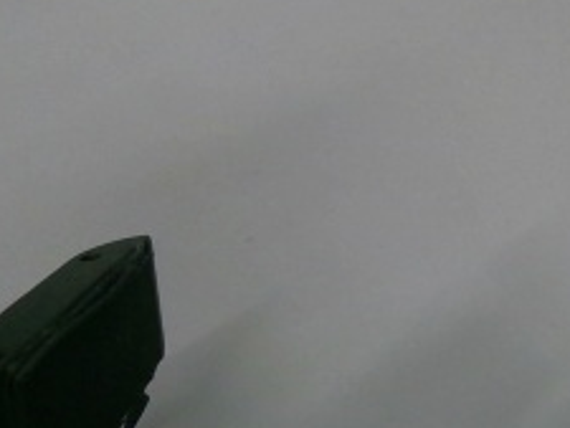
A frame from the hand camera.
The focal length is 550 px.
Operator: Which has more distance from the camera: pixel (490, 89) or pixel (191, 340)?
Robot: pixel (490, 89)
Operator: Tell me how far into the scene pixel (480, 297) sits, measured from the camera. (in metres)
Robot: 0.126 m
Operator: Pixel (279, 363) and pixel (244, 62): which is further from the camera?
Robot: pixel (244, 62)
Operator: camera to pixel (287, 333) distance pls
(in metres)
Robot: 0.125 m
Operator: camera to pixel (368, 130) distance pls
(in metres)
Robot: 0.157 m
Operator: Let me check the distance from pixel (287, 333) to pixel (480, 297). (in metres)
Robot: 0.046 m
